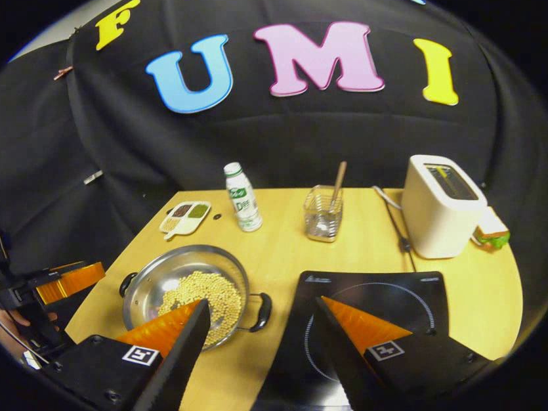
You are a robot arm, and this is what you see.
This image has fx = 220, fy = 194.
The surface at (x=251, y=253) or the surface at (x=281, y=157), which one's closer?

surface at (x=251, y=253)

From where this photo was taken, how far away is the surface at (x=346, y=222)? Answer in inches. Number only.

21

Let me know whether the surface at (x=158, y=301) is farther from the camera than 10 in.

Yes.

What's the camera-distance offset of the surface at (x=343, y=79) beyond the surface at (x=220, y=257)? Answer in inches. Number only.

4

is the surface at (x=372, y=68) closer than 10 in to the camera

No.

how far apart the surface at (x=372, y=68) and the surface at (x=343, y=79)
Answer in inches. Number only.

5

